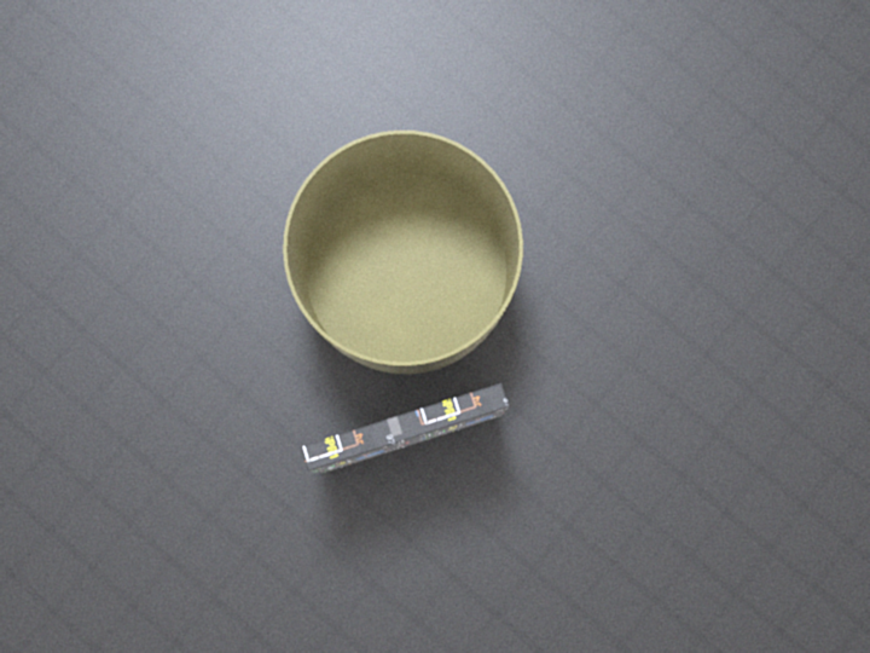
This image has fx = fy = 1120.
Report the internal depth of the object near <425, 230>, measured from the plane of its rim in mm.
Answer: 71
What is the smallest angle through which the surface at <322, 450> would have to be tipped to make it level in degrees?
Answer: 0
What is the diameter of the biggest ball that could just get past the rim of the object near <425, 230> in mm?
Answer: 122
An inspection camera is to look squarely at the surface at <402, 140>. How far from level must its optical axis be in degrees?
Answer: 1
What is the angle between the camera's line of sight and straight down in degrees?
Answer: 8
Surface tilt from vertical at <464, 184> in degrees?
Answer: 4
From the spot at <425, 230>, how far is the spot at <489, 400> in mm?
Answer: 134
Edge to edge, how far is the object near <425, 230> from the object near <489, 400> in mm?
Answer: 22
